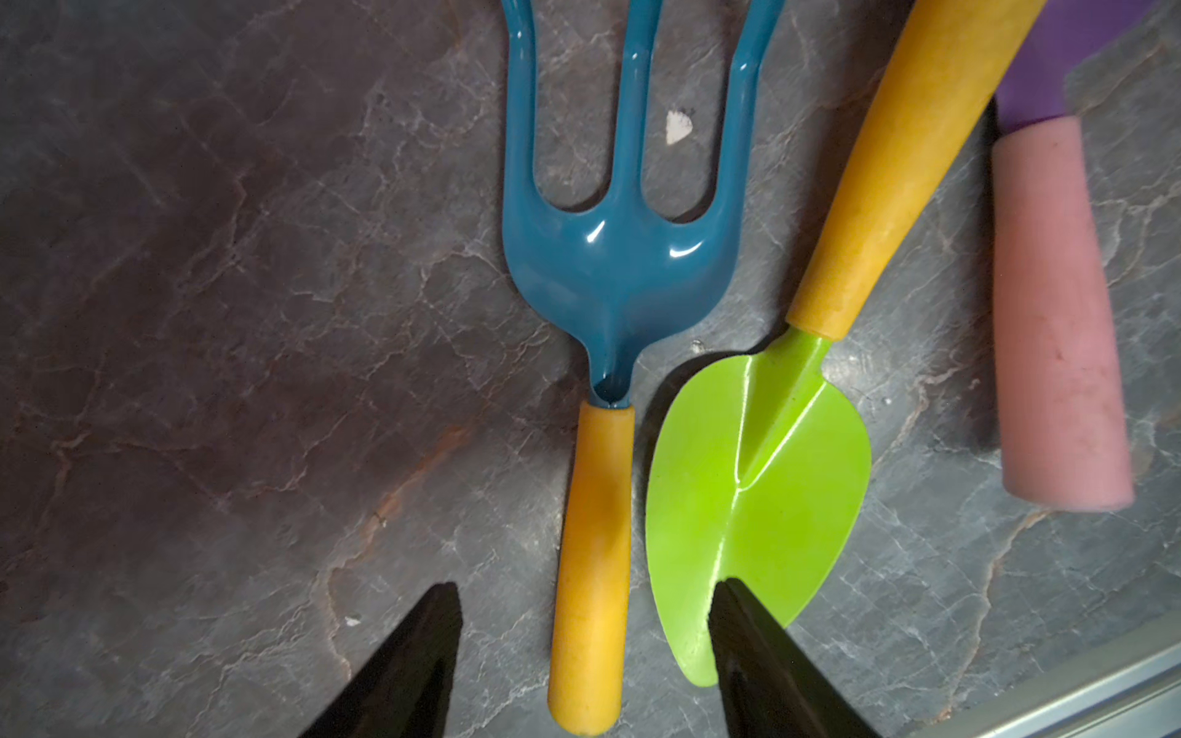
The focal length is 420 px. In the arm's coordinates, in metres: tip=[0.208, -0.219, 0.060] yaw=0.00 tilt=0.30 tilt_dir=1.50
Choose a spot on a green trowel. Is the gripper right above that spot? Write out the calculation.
Green trowel: pixel (760, 462)
Where the gripper would land: (583, 522)
Offset right in the picture ≈ 0.060 m
Offset up in the picture ≈ 0.012 m
Picture right, in the arm's axes = (cos(yaw), sin(yaw)) = (cos(0.00), sin(0.00)) = (1.000, 0.000)
Picture up, in the arm's axes = (-sin(yaw), cos(yaw)) = (0.000, 1.000)
Move = offset right × picture right + offset up × picture up = 0.060 × (1.000, 0.000) + 0.012 × (0.000, 1.000) = (0.060, 0.012) m
Goal = tip + move = (0.208, -0.219) + (0.060, 0.012) = (0.268, -0.207) m
Distance to move = √(0.060² + 0.012²) = 0.061 m
Lined up (within 0.02 m)? 0.061 ≥ 0.02, so no
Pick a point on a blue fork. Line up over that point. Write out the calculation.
Blue fork: pixel (620, 275)
Where the gripper would land: (583, 522)
Offset right in the picture ≈ 0.011 m
Offset up in the picture ≈ 0.070 m
Picture right, in the arm's axes = (cos(yaw), sin(yaw)) = (cos(0.00), sin(0.00)) = (1.000, 0.000)
Picture up, in the arm's axes = (-sin(yaw), cos(yaw)) = (0.000, 1.000)
Move = offset right × picture right + offset up × picture up = 0.011 × (1.000, 0.000) + 0.070 × (0.000, 1.000) = (0.011, 0.070) m
Goal = tip + move = (0.208, -0.219) + (0.011, 0.070) = (0.219, -0.149) m
Distance to move = √(0.011² + 0.070²) = 0.071 m
Lined up before moving (within 0.02 m)? 0.071 ≥ 0.02, so no
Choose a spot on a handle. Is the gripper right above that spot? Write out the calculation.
Handle: pixel (961, 37)
Where the gripper would land: (583, 522)
Offset right in the picture ≈ 0.086 m
Offset up in the picture ≈ 0.119 m
Picture right, in the arm's axes = (cos(yaw), sin(yaw)) = (cos(0.00), sin(0.00)) = (1.000, 0.000)
Picture up, in the arm's axes = (-sin(yaw), cos(yaw)) = (0.000, 1.000)
Move = offset right × picture right + offset up × picture up = 0.086 × (1.000, 0.000) + 0.119 × (0.000, 1.000) = (0.086, 0.119) m
Goal = tip + move = (0.208, -0.219) + (0.086, 0.119) = (0.294, -0.100) m
Distance to move = √(0.086² + 0.119²) = 0.147 m
Lined up (within 0.02 m)? 0.147 ≥ 0.02, so no
